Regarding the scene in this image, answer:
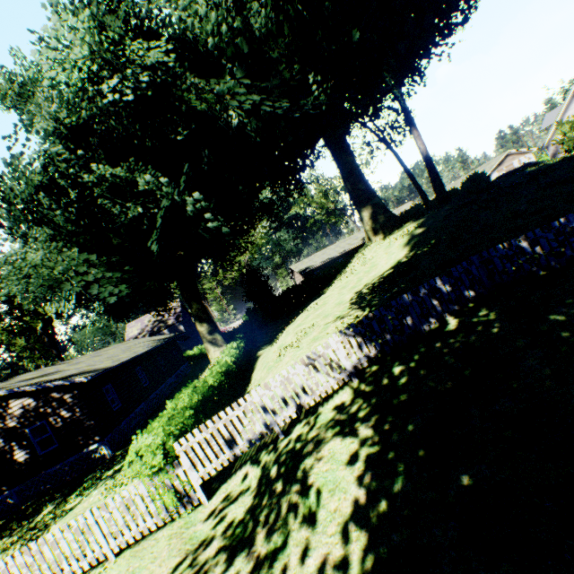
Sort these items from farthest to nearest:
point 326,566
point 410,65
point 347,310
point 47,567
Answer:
point 410,65
point 347,310
point 47,567
point 326,566

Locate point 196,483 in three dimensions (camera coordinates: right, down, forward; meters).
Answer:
(-2.31, 5.06, 7.37)

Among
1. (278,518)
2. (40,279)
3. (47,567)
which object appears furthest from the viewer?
(40,279)

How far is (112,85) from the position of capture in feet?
43.2

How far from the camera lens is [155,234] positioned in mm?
14930

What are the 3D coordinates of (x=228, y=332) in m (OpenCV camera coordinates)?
(-8.53, 6.58, 41.69)

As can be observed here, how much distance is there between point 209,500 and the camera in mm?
7504

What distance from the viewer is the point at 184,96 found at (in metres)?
17.2

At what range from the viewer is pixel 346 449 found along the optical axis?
20.1 ft

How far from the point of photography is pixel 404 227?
20812 mm

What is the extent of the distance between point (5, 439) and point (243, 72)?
79.0 feet

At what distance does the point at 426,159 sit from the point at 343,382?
20.8 metres

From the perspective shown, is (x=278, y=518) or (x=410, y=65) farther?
(x=410, y=65)

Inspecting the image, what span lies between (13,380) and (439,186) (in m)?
31.5

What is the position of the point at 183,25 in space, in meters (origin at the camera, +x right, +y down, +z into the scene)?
(-6.21, -15.69, 17.22)

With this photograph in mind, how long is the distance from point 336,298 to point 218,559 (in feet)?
43.8

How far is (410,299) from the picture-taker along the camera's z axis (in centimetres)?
825

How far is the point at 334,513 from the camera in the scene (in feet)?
16.6

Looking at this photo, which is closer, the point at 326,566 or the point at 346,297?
the point at 326,566

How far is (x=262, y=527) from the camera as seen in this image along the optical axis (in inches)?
226

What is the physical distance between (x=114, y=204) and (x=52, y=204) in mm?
3202

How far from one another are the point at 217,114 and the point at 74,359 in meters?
22.2
